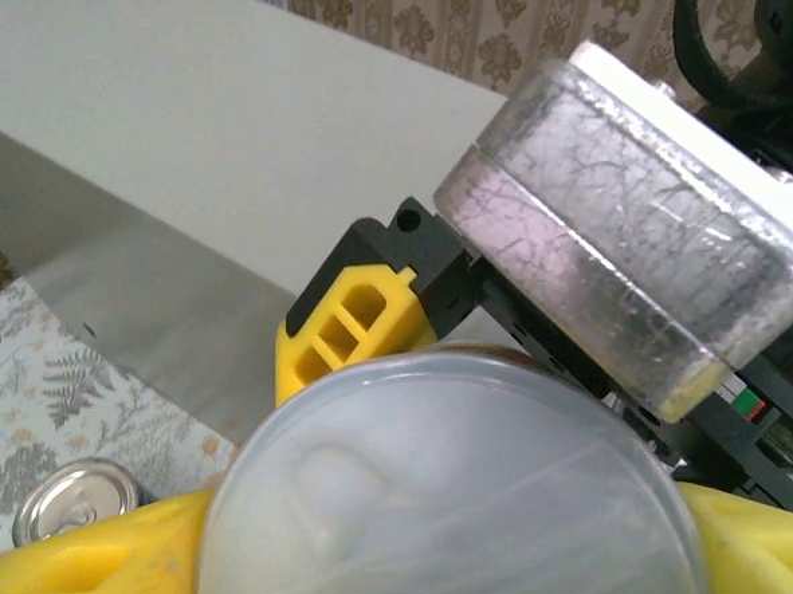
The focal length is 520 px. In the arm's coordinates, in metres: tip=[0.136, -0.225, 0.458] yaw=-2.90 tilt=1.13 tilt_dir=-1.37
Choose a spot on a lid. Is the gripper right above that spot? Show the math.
Lid: at (450, 537)
Going straight down, the gripper lands at: (444, 513)
Gap right in the image ≈ 0.000 m
Gap up in the image ≈ -0.005 m
Image right, in the arm's axes = (cos(yaw), sin(yaw)) = (cos(-2.90), sin(-2.90)) = (-0.971, -0.239)
Image up, in the arm's axes = (-sin(yaw), cos(yaw)) = (0.239, -0.971)
Move = gap right × image right + gap up × image up = 0.000 × (-0.971, -0.239) + (-0.005) × (0.239, -0.971) = (-0.001, 0.005) m
New position = tip + move = (0.136, -0.225) + (-0.001, 0.005) = (0.135, -0.220) m
Length of the move = √((-0.001)² + 0.005²) = 0.005 m
Lined up (within 0.02 m)? 0.005 < 0.02, so yes
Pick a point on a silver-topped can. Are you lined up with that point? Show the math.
Silver-topped can: at (74, 499)
Going straight down, the gripper lands at: (444, 513)
Gap right in the image ≈ -0.259 m
Gap up in the image ≈ 0.113 m
Image right, in the arm's axes = (cos(yaw), sin(yaw)) = (cos(-2.90), sin(-2.90)) = (-0.971, -0.239)
Image up, in the arm's axes = (-sin(yaw), cos(yaw)) = (0.239, -0.971)
Move = gap right × image right + gap up × image up = -0.259 × (-0.971, -0.239) + 0.113 × (0.239, -0.971) = (0.278, -0.048) m
New position = tip + move = (0.136, -0.225) + (0.278, -0.048) = (0.414, -0.273) m
Length of the move = √(0.278² + (-0.048)²) = 0.282 m
Lined up (within 0.02 m)? 0.282 ≥ 0.02, so no
